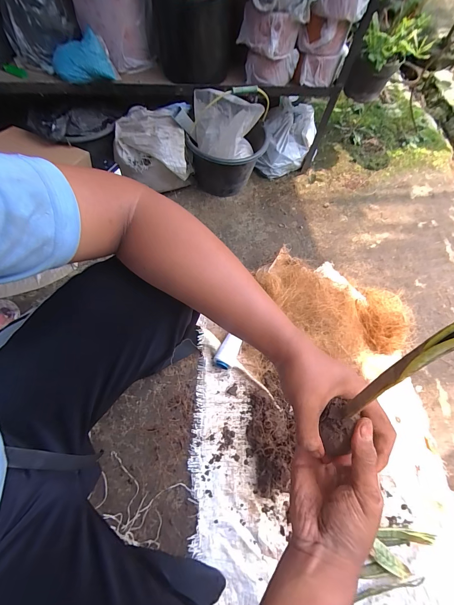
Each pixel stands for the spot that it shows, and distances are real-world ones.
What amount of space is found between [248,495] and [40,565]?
0.478 meters

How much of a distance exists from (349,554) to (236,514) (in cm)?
53.8

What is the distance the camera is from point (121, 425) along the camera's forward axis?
0.752 m

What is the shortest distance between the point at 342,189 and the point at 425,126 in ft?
2.335

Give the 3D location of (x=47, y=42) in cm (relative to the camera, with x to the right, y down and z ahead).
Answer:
(-47.6, -68.8, 73.7)

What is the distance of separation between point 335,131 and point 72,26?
3.716 feet

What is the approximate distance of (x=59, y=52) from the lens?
75.9cm

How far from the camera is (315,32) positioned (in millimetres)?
792

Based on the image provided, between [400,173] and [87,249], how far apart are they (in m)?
1.445

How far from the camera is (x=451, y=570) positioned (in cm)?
63.6

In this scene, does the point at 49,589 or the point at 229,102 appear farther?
the point at 229,102

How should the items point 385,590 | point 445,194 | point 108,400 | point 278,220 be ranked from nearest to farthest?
point 108,400
point 385,590
point 278,220
point 445,194

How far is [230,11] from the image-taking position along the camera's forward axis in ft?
2.268

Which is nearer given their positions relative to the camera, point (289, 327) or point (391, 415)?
point (289, 327)

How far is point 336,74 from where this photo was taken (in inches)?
35.10

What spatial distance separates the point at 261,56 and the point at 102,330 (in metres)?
0.910

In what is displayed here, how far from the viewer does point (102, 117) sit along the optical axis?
897mm

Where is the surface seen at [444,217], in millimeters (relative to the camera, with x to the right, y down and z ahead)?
(908, -356, 1163)

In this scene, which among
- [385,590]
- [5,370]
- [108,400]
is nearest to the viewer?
[5,370]

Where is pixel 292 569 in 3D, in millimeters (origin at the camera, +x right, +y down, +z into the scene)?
(59, 240, 251)

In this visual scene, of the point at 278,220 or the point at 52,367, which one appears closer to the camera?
the point at 52,367

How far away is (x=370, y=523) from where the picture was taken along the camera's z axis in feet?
0.790

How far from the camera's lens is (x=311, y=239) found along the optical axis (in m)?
1.071
